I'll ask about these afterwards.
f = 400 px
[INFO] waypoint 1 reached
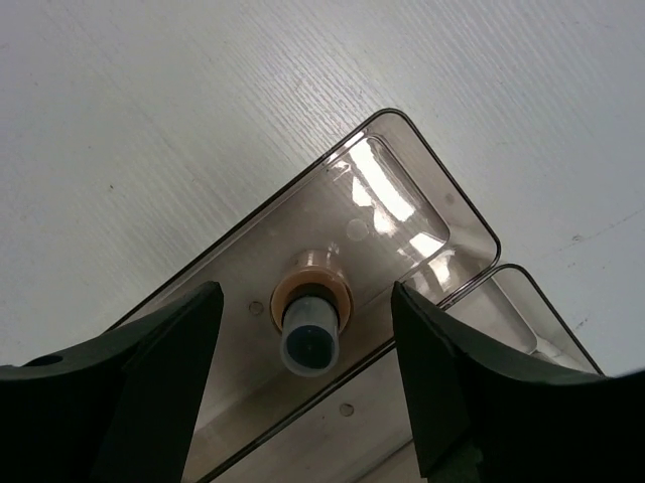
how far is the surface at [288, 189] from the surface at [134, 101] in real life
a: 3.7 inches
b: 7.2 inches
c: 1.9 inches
a
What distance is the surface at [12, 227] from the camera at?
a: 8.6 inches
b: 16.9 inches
a
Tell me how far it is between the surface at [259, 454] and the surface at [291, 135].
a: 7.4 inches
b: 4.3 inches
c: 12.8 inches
a
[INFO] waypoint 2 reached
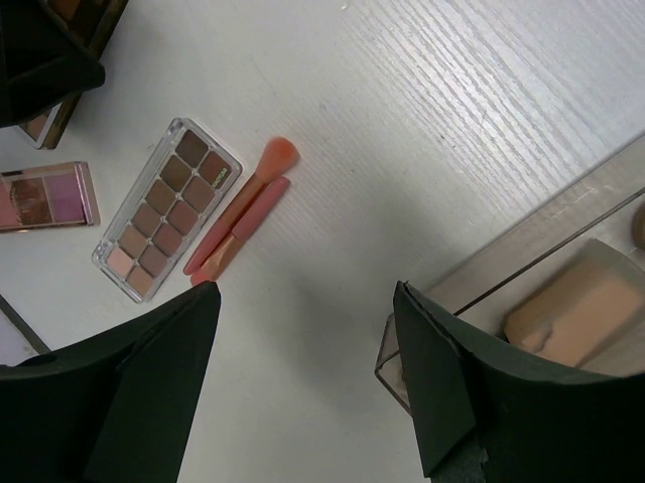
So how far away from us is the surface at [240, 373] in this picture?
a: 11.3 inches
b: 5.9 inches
a
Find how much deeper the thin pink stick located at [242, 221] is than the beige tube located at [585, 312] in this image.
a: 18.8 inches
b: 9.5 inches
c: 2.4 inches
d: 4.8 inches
c
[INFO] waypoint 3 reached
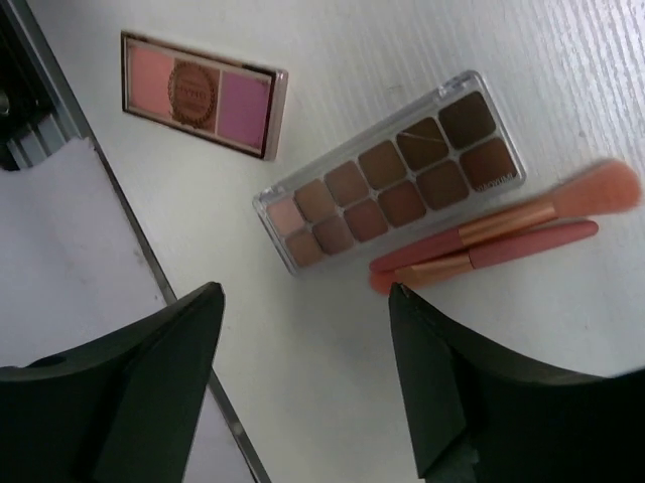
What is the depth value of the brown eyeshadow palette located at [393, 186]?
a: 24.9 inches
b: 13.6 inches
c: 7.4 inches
c
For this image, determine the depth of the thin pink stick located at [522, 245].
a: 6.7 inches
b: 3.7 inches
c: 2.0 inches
a
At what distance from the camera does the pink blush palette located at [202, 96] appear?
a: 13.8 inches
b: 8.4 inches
b
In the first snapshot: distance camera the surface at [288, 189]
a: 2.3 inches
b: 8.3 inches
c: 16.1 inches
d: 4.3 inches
b
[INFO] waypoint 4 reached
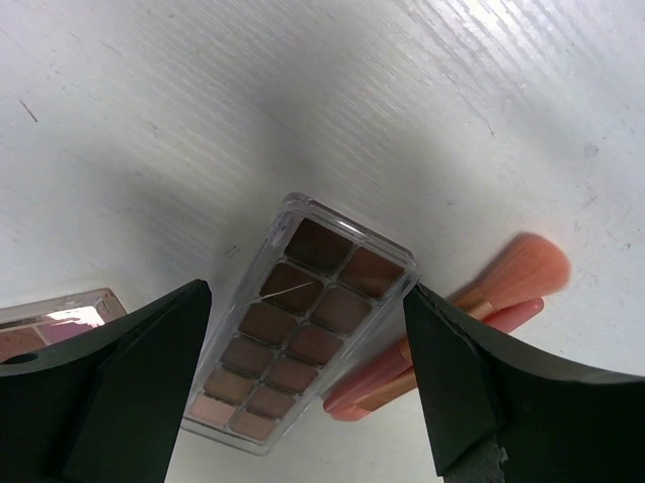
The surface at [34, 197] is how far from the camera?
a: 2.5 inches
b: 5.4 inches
b
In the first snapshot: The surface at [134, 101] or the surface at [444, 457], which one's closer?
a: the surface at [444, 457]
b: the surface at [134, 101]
a
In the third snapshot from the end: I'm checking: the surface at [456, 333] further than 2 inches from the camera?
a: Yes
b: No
a
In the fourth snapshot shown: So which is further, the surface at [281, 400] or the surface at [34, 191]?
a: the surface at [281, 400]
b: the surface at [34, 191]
a
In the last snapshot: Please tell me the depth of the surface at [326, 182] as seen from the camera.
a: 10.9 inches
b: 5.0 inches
b
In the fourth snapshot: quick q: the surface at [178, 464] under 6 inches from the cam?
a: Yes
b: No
b
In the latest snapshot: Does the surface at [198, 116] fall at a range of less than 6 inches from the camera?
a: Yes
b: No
a
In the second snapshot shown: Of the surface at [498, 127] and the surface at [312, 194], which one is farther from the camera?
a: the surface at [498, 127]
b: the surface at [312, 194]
b
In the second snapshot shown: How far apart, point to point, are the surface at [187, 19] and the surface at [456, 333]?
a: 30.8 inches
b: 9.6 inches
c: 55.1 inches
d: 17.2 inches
b
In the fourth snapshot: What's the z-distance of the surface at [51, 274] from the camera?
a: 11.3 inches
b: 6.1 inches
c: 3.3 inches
b
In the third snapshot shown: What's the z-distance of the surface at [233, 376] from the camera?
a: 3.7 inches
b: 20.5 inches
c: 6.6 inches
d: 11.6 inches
d
